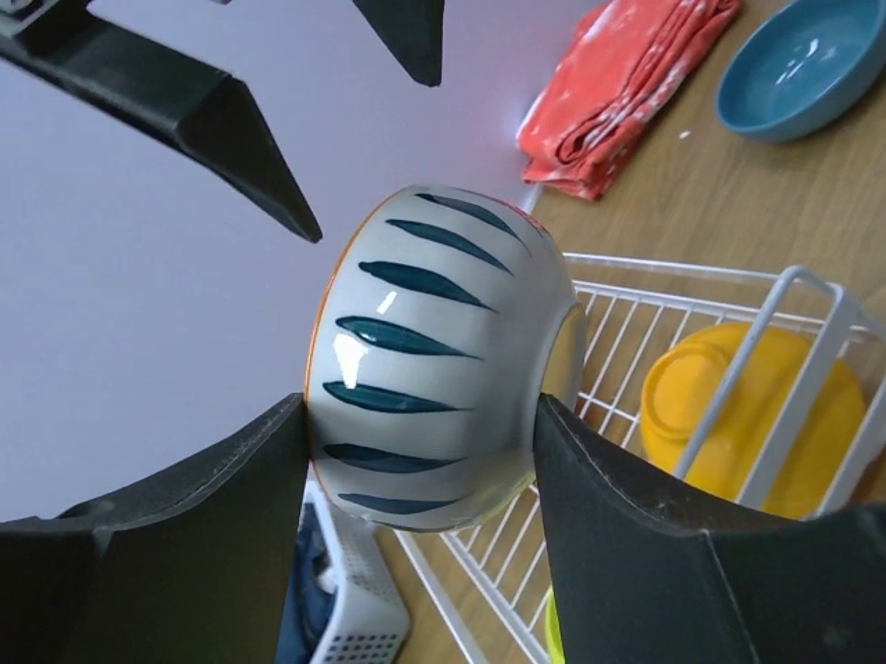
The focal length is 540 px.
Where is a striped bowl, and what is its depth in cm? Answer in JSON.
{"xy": [450, 318], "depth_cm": 13.1}
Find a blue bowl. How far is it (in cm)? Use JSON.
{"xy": [817, 56], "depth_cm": 40.2}
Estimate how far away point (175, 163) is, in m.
0.594
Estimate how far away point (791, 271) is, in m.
0.214
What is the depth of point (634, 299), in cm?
47.9
